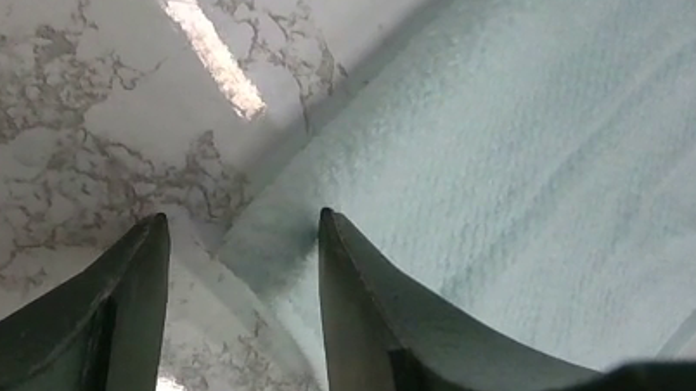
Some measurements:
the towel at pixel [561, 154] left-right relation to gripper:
Right.
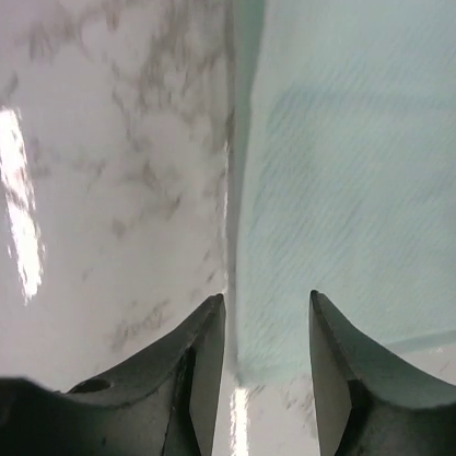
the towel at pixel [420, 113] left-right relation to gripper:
Right.
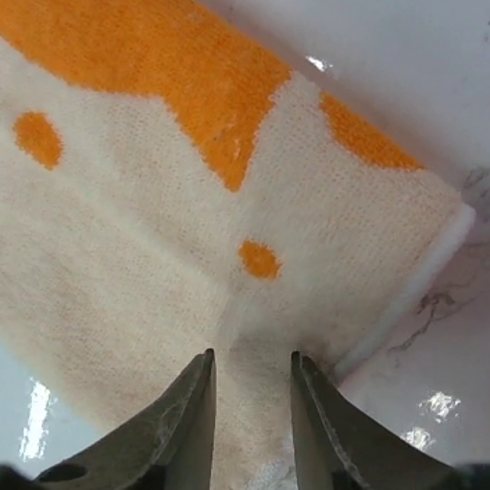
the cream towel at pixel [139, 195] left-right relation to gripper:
Left.
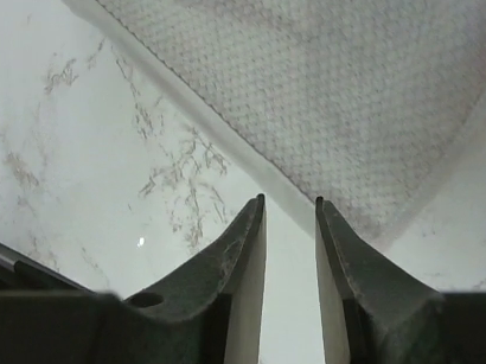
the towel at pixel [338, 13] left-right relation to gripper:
Right.
